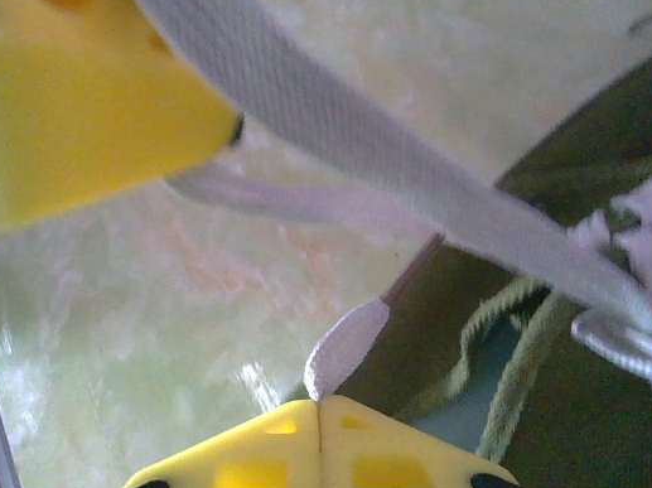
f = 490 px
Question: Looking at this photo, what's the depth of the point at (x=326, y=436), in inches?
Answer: It's 3.0 in away.

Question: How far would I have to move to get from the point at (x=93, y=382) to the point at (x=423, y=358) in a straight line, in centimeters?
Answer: It comes to 18.0 cm.

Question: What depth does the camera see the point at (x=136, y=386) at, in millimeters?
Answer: Roughly 234 mm.

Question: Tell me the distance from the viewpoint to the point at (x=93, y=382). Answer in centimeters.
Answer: It's 24.6 cm away.

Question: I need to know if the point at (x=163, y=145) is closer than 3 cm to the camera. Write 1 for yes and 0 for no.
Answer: 0

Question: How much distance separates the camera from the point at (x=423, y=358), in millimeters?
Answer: The point at (x=423, y=358) sits about 147 mm away.

